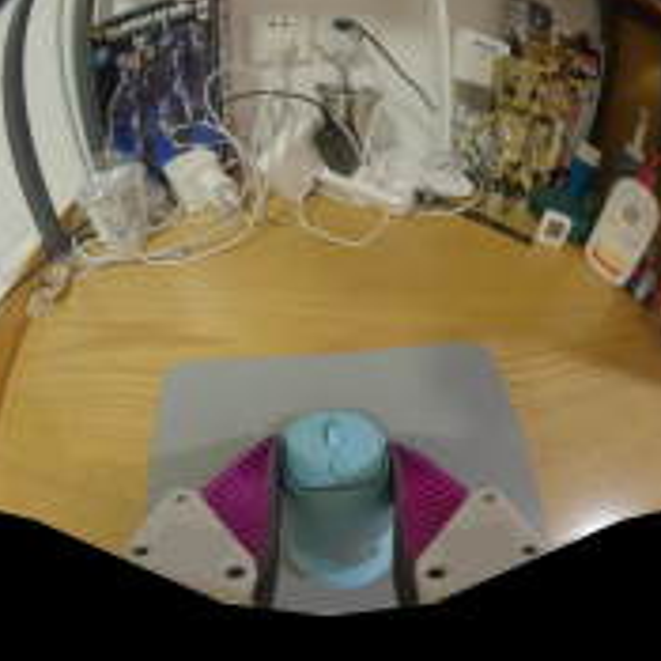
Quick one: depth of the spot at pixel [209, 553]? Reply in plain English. The spot at pixel [209, 553] has a depth from the camera of 2.8 in.
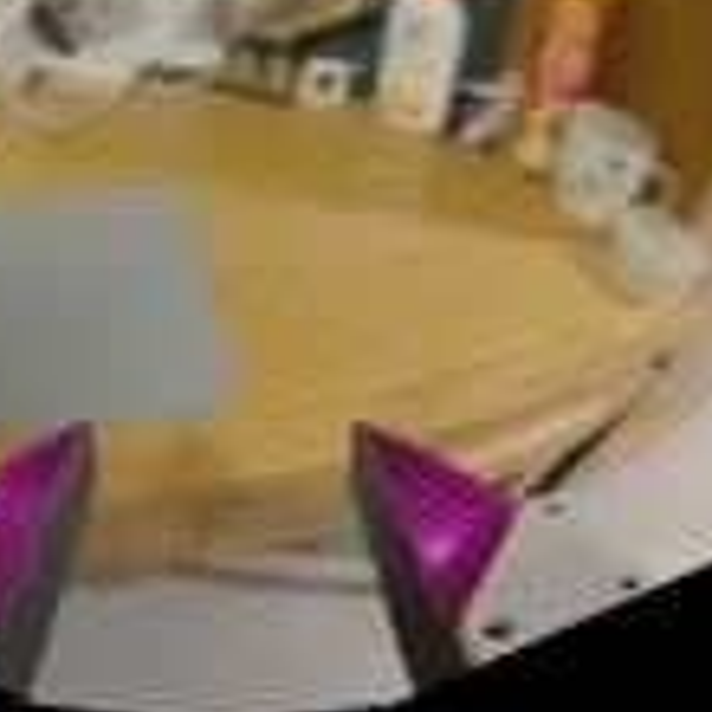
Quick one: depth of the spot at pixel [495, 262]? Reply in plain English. The spot at pixel [495, 262] has a depth from the camera of 14.5 in.
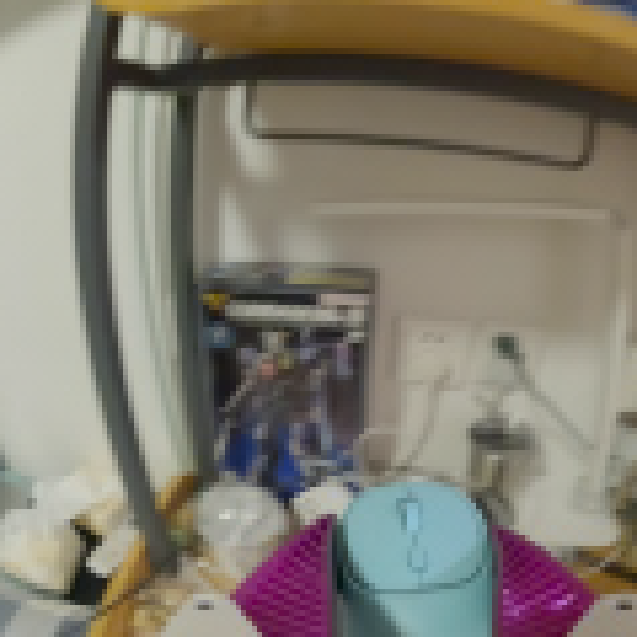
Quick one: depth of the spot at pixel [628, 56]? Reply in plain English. The spot at pixel [628, 56] has a depth from the camera of 8.6 in.
